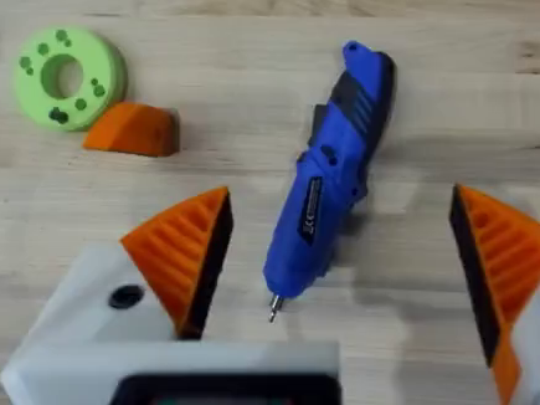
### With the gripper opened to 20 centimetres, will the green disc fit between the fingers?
Yes.

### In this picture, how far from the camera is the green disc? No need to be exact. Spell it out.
Thirty-eight centimetres.

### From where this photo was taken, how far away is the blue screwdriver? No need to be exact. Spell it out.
Thirty-four centimetres.

